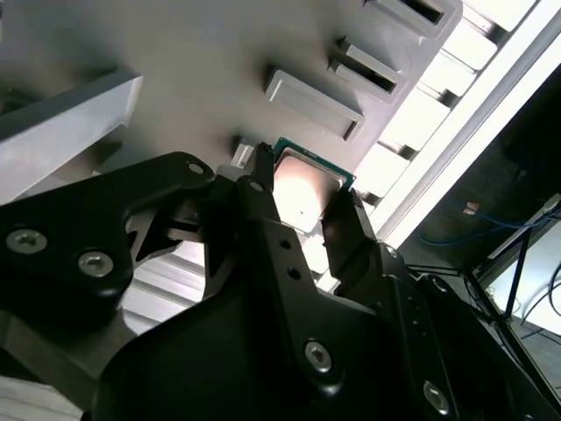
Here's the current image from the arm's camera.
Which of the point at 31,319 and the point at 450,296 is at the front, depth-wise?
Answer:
The point at 31,319 is the nearer one.
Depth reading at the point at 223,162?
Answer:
I'd estimate 0.226 m.
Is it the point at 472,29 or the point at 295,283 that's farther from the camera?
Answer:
Looks like the point at 472,29.
